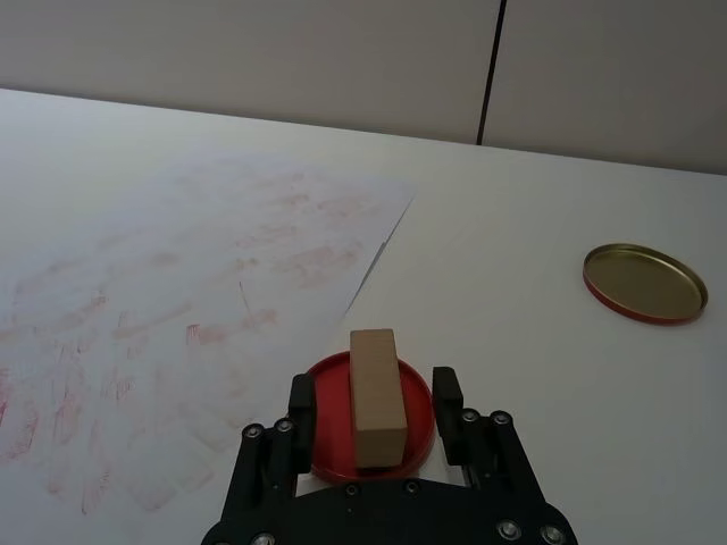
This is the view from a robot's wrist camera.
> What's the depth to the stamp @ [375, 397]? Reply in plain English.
The stamp @ [375, 397] sits 6.4 inches from the camera.
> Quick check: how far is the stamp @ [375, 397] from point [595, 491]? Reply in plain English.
distance from the stamp @ [375, 397] to point [595, 491] is roughly 4.0 inches
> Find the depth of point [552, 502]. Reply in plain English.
Looking through the camera, point [552, 502] is about 6.9 inches away.
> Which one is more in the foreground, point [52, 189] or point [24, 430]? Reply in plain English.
Checking point [52, 189] against point [24, 430], the one with less depth is point [24, 430].
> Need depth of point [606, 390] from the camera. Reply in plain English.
The distance between the camera and point [606, 390] comes out to 8.5 inches.
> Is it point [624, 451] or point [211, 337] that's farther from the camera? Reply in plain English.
Seen from the camera, of point [624, 451] and point [211, 337] the further one is point [211, 337].
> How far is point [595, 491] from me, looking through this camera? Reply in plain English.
Seen from the camera, point [595, 491] lies at a depth of 7.1 inches.
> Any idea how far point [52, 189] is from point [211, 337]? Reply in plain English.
The segment joining point [52, 189] and point [211, 337] has a length of 8.7 inches.
